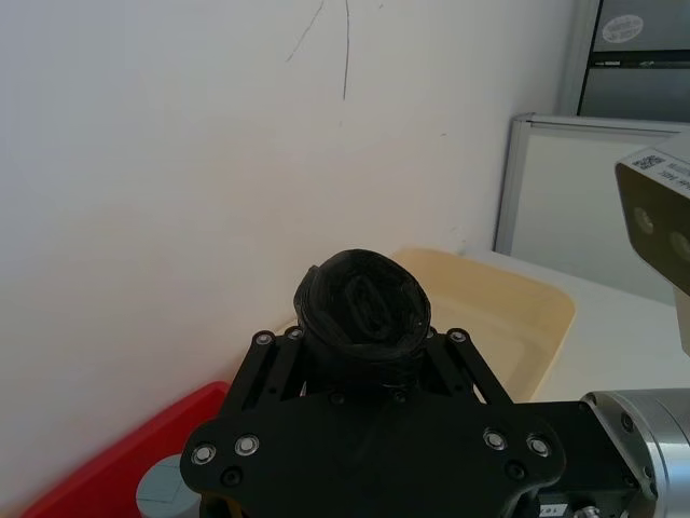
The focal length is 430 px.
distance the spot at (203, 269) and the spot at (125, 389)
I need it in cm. About 11.9 centimeters.
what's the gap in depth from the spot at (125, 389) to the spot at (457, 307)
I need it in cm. About 29.8 centimeters.
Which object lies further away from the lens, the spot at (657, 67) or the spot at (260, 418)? The spot at (657, 67).
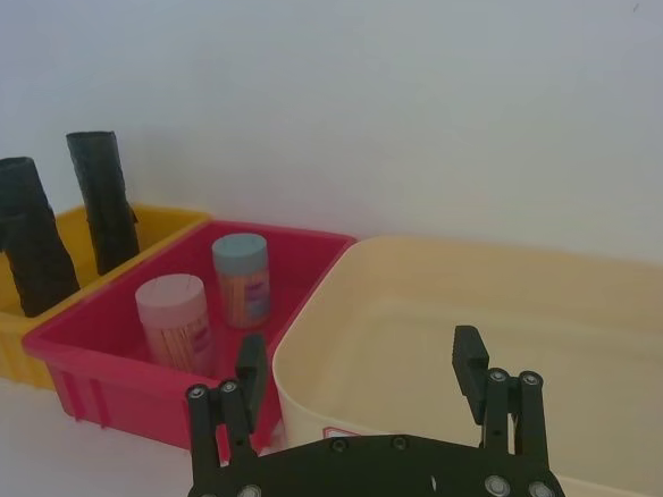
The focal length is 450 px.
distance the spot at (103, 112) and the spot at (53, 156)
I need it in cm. About 11.5 centimeters.
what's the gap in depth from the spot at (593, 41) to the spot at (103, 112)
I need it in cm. About 20.0 centimeters.
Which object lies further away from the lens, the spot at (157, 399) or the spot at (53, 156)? The spot at (53, 156).
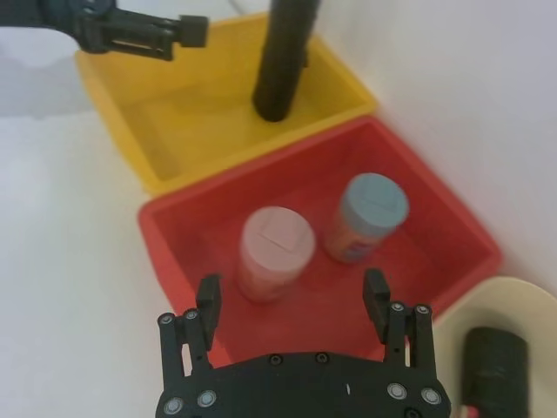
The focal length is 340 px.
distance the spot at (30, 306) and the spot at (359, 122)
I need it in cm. About 32.0 centimeters.
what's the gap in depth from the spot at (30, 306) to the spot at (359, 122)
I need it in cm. About 6.1 centimeters.
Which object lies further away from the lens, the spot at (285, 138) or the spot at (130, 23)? The spot at (285, 138).
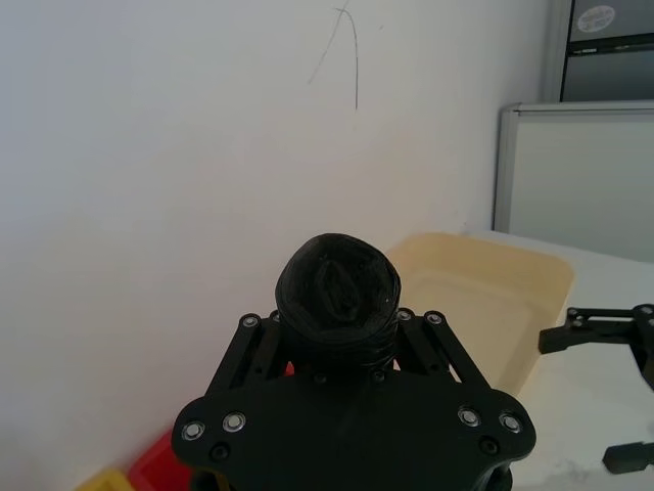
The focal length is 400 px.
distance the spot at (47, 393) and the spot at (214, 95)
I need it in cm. About 27.2 centimeters.
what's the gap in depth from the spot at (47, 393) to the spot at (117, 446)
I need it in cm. About 5.5 centimeters.
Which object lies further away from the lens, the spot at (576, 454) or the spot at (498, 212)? The spot at (498, 212).
